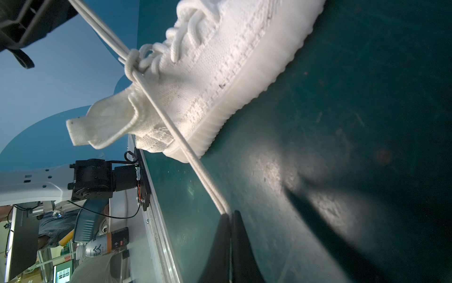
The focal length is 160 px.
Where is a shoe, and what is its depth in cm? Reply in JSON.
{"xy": [233, 42], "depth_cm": 9.4}
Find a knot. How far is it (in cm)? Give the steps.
Location: (131, 64)
Opposite edges: (128, 78), (134, 48)
Apparent size = √((134 − 128)² + (78 − 48)²) = 31 px
Actual size ≈ 2.2 cm
Distance from the camera = focal length × actual size / apparent size = 160 × 2.2 / 31 = 11.4 cm
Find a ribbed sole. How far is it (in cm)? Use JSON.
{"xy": [289, 28], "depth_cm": 8.2}
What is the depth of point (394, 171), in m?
0.064
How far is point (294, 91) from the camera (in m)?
0.097
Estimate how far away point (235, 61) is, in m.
0.097
